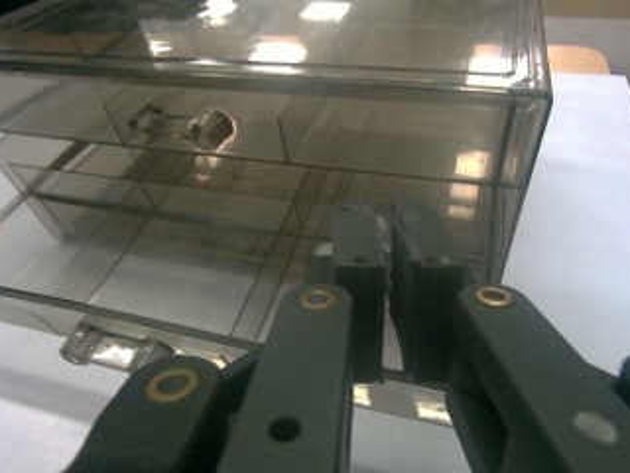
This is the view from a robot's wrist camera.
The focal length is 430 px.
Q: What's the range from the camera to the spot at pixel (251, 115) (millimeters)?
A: 147
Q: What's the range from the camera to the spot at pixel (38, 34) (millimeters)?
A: 191
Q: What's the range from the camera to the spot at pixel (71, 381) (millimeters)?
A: 191
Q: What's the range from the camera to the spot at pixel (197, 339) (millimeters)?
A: 125
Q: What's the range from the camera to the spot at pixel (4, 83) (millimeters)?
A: 177
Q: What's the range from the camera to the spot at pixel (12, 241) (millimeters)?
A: 252
